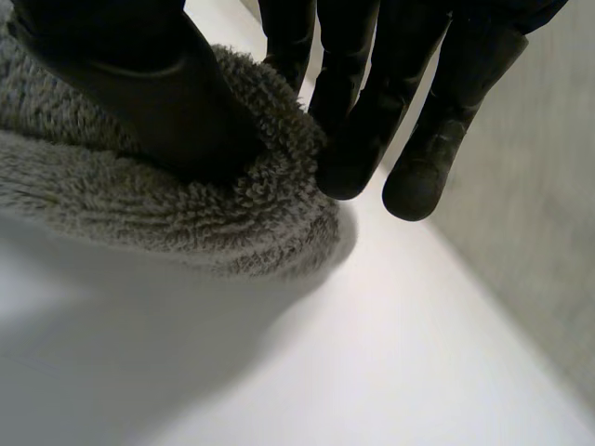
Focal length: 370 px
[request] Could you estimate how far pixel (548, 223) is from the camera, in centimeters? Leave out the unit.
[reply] 52.7
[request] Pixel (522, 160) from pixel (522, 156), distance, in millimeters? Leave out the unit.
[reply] 5
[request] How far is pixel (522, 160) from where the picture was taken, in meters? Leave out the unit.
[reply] 0.540
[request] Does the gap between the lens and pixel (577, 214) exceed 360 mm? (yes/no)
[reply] Yes.
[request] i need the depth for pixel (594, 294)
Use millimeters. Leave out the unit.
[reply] 505
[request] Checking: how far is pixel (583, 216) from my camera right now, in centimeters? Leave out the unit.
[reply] 50.6
